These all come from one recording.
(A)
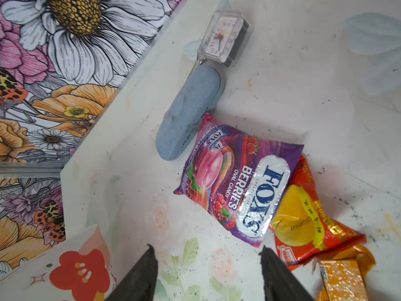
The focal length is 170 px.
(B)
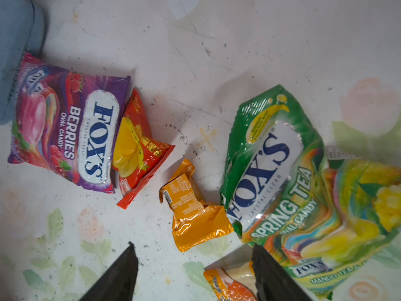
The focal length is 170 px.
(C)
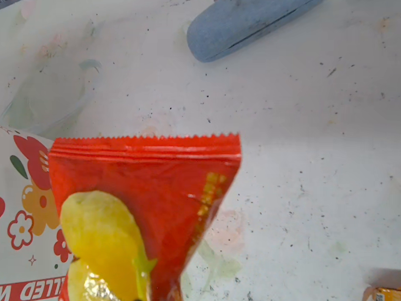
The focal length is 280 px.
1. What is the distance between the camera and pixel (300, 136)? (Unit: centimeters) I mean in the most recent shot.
32.0cm.
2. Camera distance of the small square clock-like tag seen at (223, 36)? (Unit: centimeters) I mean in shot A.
24.8cm.
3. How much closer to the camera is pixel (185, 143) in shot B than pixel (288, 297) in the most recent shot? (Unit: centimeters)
9.9cm.
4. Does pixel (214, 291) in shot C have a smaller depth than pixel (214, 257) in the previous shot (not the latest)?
Nope.
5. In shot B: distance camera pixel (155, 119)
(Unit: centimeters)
19.3cm.
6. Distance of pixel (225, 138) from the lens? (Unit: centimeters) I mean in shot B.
17.7cm.
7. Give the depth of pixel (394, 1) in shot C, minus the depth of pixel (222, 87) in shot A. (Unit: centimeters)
6.6cm.
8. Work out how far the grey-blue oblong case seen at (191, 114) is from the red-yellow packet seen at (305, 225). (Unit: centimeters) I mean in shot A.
19.9cm.
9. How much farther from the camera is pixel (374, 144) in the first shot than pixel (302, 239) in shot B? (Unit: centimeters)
3.6cm.
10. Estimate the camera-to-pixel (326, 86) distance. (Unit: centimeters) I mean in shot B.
15.6cm.
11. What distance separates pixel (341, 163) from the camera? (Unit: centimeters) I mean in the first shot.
17.4cm.
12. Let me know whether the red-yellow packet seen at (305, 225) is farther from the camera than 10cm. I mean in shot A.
Yep.
